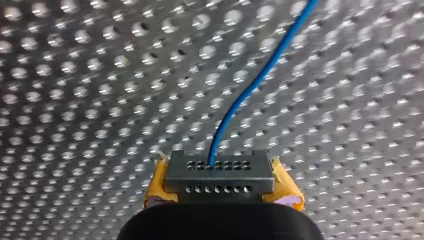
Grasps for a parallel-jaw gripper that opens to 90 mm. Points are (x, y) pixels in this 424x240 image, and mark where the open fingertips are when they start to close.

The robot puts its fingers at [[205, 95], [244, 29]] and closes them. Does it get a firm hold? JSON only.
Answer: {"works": false, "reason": "misses"}

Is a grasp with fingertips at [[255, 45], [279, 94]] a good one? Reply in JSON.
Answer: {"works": false, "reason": "misses"}

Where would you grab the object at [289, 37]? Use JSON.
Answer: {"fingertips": [[226, 105], [282, 56]]}

